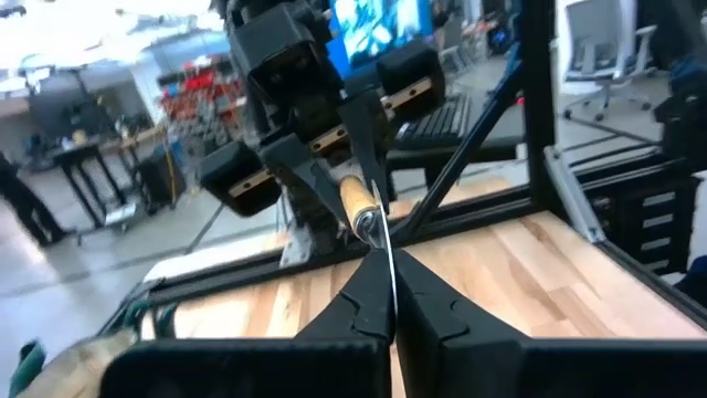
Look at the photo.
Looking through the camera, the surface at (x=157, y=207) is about 394.6 centimeters away.
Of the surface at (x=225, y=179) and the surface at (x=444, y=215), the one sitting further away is the surface at (x=444, y=215).
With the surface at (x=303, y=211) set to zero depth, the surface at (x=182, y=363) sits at -52.1 centimeters.
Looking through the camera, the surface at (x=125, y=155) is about 379.7 centimeters away.
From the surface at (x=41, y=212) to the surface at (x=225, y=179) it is 467.0 centimeters.
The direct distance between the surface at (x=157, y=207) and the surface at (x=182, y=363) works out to 448.4 centimeters.
